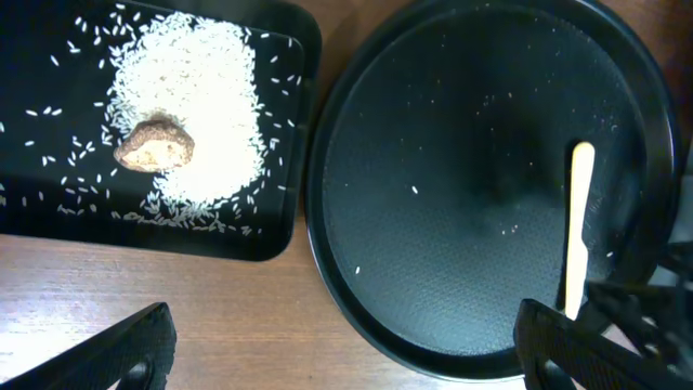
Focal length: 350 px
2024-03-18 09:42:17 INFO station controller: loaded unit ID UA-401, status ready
Operator: Based on this wrist cam shot, is the yellow knife at (x=579, y=228) left of where the TCP is now?
Robot: nope
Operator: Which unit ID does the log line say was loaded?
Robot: The unit ID that was loaded is UA-401.
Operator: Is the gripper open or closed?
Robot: The gripper is open, with its two dark fingers spread wide apart.
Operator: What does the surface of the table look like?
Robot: It is brown with a wood-grain pattern.
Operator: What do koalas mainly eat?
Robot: Koalas mainly eat eucalyptus leaves.
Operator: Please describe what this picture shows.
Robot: A black rectangular tray holding a pile of white rice-like grains and a brown and tan lump sits on a wooden table beside a round black tray with a pale stick-like utensil and a few stray grains, with dark gripper fingers at the bottom edge.
Operator: How far is it, along the gripper's heading, from the fingertips to the yellow knife at (x=579, y=228)? (in millimeters) Use a full sentence.
Robot: In the pointing direction, the distance still to close between the jaws and the yellow knife at (x=579, y=228) is 230 mm.
